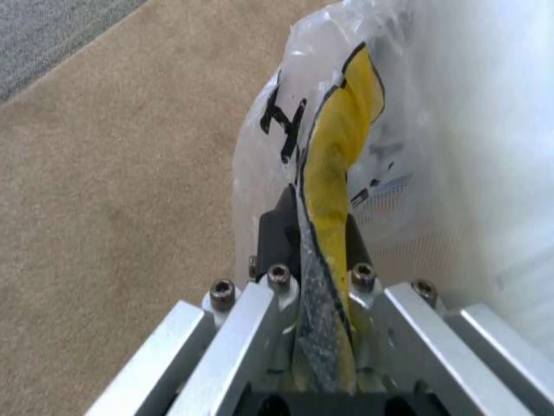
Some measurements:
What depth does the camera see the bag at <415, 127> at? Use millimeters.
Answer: 152mm
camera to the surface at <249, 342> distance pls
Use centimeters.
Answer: 7.2cm
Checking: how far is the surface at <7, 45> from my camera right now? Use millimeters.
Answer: 470mm
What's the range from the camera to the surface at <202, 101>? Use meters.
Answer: 0.529m
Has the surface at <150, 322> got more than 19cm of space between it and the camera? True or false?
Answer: True
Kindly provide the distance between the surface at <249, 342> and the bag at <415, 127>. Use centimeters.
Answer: 13.0cm
